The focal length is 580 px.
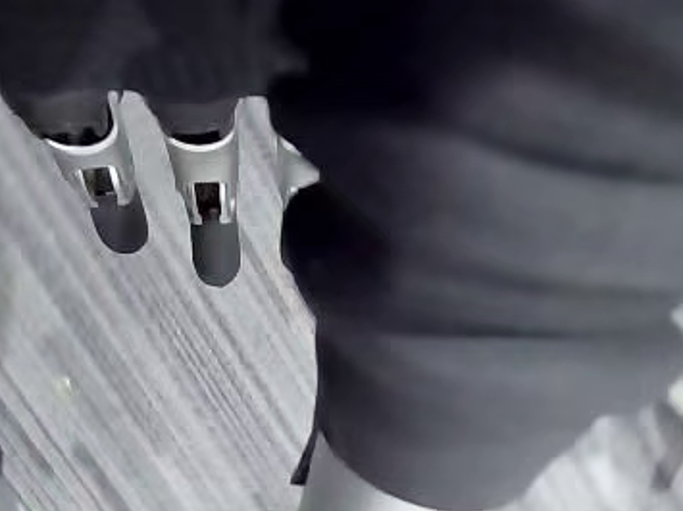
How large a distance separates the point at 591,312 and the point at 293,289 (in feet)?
1.987

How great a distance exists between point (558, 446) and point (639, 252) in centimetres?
5.5

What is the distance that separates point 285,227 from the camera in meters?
0.095

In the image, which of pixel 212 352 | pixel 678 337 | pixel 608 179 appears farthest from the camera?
pixel 212 352

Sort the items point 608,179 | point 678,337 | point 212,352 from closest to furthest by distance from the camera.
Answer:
1. point 608,179
2. point 678,337
3. point 212,352

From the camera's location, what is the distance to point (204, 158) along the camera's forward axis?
0.160m

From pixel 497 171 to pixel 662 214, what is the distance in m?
0.017

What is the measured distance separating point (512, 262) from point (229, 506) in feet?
2.041

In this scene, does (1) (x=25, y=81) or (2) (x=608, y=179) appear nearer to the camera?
(2) (x=608, y=179)

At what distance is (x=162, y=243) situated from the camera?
61.3cm

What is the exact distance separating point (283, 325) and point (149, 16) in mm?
595

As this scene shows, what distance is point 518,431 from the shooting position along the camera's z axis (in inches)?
3.68

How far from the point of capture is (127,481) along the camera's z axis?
564 millimetres

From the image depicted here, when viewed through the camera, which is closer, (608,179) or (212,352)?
(608,179)

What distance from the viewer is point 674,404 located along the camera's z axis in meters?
0.871

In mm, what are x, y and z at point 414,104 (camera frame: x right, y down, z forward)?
(7, -15, 66)

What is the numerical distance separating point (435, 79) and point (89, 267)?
0.577 metres

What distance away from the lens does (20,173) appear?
0.559 meters

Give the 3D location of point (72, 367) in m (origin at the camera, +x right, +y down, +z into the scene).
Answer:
(-0.270, 0.111, 0.554)

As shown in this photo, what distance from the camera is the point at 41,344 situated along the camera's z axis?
21.42 inches

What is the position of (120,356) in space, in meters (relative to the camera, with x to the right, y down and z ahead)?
(-0.229, 0.103, 0.577)

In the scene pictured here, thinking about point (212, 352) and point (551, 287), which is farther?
point (212, 352)

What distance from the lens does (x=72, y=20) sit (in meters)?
0.081
